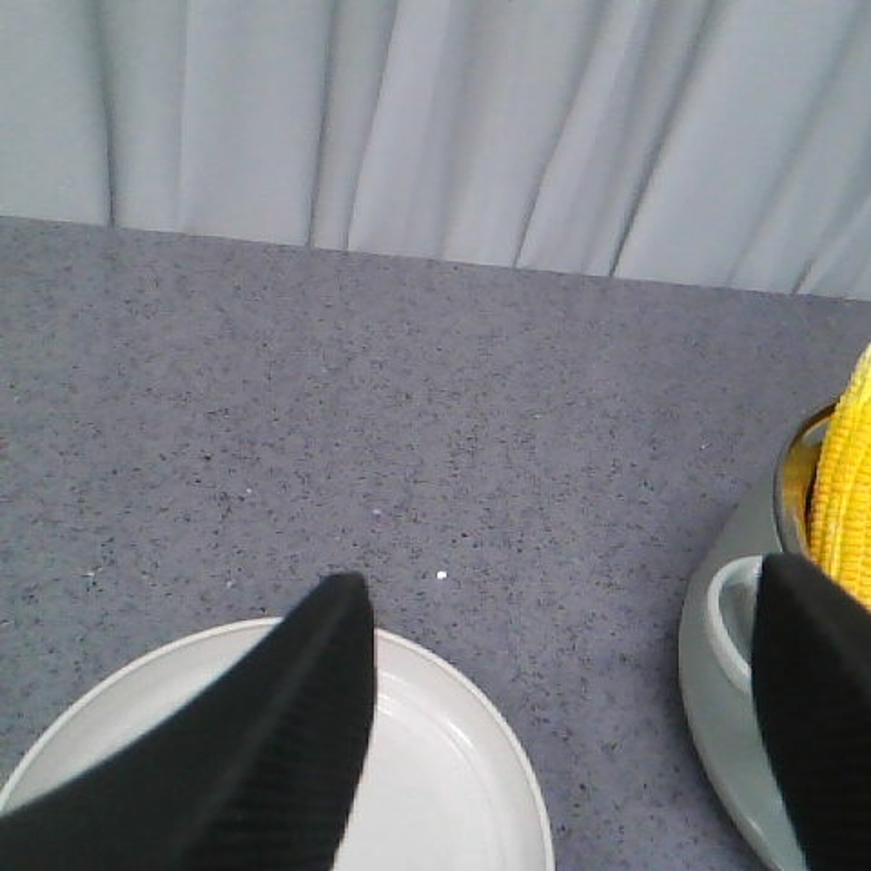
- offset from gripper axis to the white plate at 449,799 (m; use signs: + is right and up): [-0.043, -0.215]
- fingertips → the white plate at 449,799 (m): 0.286
